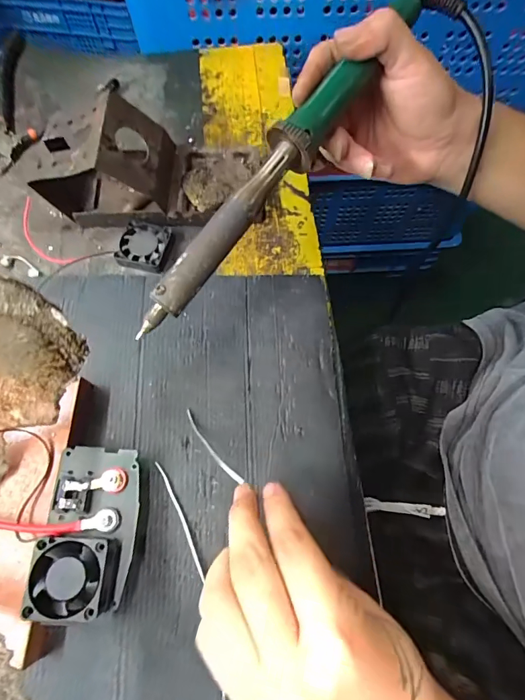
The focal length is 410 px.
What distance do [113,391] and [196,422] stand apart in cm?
6.8

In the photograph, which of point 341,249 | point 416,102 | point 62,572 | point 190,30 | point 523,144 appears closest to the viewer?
point 62,572

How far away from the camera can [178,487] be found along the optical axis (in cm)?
27.8

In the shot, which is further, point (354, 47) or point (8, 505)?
point (8, 505)

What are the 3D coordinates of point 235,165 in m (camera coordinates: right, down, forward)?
(-0.023, -0.159, 0.352)

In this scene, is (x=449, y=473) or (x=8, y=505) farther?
(x=449, y=473)

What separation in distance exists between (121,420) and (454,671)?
1.034ft

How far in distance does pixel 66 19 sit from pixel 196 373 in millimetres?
1366

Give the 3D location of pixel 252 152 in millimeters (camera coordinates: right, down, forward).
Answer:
(-9, -179, 368)

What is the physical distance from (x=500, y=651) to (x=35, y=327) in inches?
15.34

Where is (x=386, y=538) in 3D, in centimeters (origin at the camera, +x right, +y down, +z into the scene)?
(10.4, 15.8, 34.0)

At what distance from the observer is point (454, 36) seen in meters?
0.272

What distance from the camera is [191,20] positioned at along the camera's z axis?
44.7cm

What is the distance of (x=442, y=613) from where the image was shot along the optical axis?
1.043ft

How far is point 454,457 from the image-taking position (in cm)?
34.5

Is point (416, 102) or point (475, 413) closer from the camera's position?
point (416, 102)

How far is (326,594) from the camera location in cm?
17.5

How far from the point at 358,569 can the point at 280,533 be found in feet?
0.291

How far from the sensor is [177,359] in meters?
0.313

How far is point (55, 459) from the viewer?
0.263 metres

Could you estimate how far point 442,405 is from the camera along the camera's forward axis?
1.228 ft

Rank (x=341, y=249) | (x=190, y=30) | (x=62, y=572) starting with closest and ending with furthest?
1. (x=62, y=572)
2. (x=190, y=30)
3. (x=341, y=249)

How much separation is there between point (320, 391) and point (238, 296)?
10.1 cm
